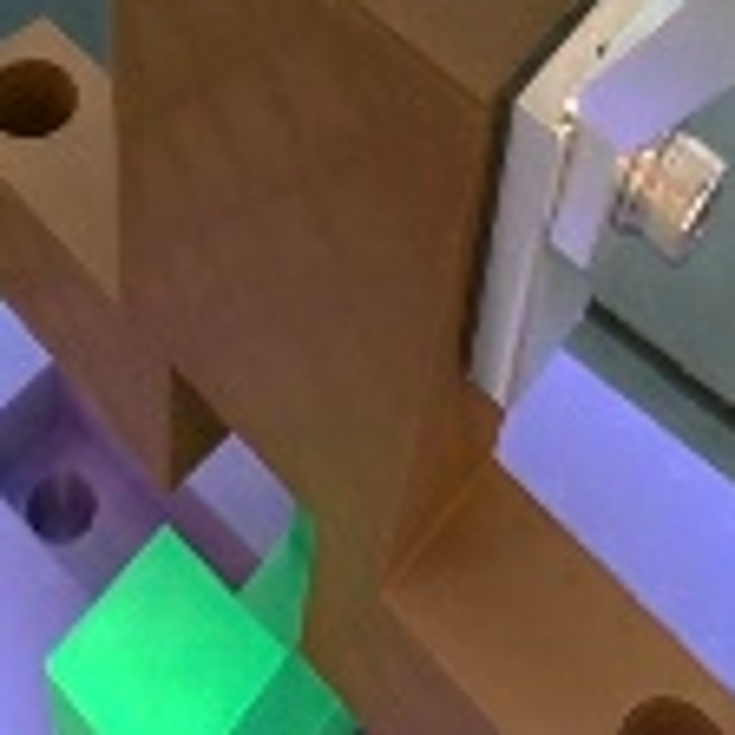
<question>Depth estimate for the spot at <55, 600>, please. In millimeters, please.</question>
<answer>237</answer>
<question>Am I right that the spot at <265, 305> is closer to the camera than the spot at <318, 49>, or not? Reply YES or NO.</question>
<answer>NO</answer>
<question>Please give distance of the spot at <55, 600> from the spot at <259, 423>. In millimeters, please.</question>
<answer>104</answer>
